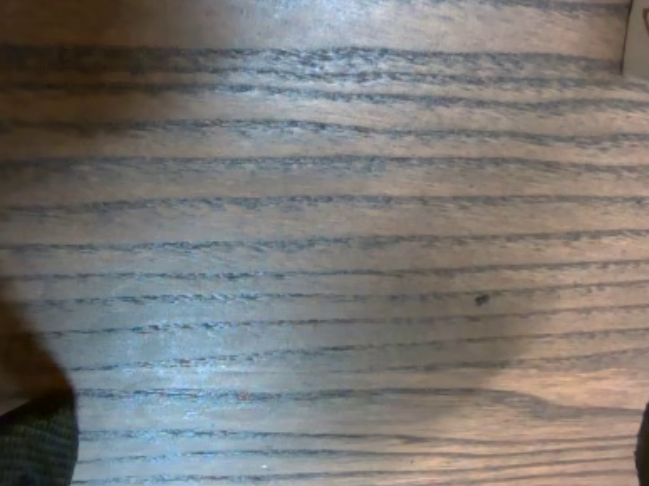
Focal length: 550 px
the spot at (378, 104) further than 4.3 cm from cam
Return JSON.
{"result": true}
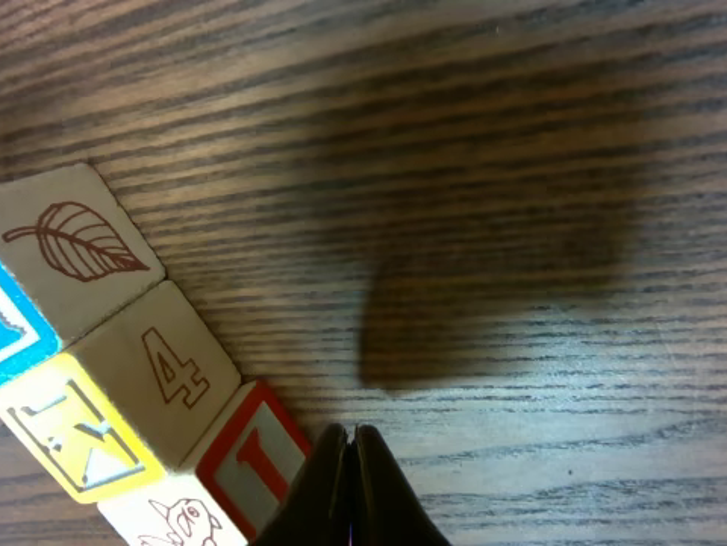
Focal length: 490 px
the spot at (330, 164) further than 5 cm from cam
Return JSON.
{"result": true}
